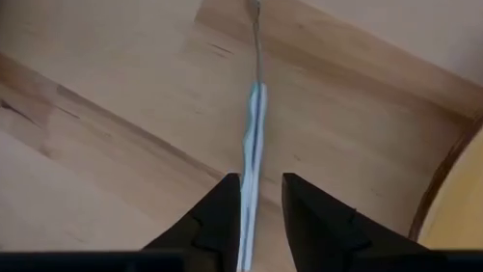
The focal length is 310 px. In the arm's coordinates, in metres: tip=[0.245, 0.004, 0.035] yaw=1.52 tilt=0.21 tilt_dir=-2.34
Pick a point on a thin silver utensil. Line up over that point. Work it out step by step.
Thin silver utensil: pixel (253, 144)
Where the gripper would land: (271, 151)
Error right in the image ≈ -0.009 m
Error up in the image ≈ 0.004 m
Image right, in the arm's axes = (cos(yaw), sin(yaw)) = (cos(1.52), sin(1.52)) = (0.051, 0.999)
Image up, in the arm's axes = (-sin(yaw), cos(yaw)) = (-0.999, 0.051)
Move = error right * image right + error up * image up = -0.009 * (0.051, 0.999) + 0.004 * (-0.999, 0.051) = (-0.004, -0.009) m
Goal = tip + move = (0.245, 0.004) + (-0.004, -0.009) = (0.241, -0.005) m
Distance to move = sqrt((-0.004)^2 + (-0.009)^2) = 0.010 m
Lined up before the move (within 0.02 m)? 0.010 < 0.02, so yes
